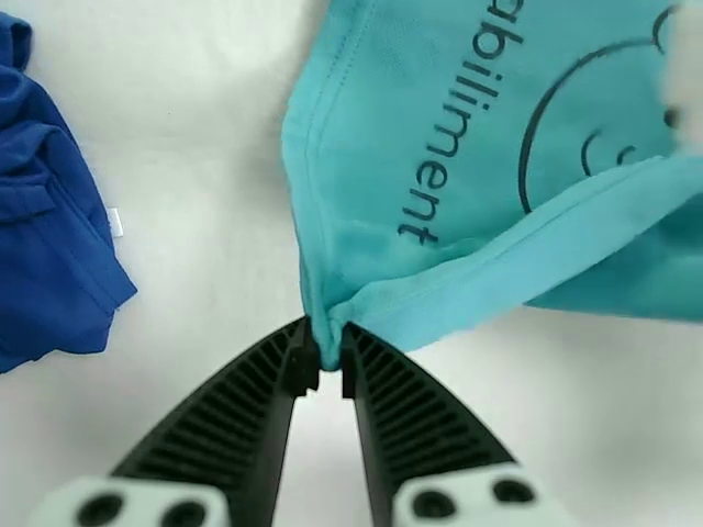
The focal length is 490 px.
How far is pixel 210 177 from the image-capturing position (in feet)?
0.75

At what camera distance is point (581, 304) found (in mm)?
221

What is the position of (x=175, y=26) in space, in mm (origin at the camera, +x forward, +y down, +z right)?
(214, -101, -75)

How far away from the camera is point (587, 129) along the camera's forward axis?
210 mm

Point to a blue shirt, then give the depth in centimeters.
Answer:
(44, 231), 21.8 centimeters

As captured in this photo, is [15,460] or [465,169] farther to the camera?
[15,460]

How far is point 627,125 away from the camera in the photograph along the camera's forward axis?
21.0 cm

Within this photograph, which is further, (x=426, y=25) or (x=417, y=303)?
(x=426, y=25)

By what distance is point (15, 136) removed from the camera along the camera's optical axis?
20.4 centimetres

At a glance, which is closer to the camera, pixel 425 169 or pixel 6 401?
pixel 425 169

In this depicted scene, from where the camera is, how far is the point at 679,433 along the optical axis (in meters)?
0.25

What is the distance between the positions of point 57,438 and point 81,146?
15.5cm

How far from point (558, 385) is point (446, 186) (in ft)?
0.38

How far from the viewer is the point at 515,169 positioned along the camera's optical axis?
0.21m

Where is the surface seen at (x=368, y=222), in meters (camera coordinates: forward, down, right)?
(0.217, -0.018, 0.008)

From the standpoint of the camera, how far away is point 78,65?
0.720 ft

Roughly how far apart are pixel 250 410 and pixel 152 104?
17.3 cm

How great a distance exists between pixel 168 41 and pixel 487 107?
14.0 cm
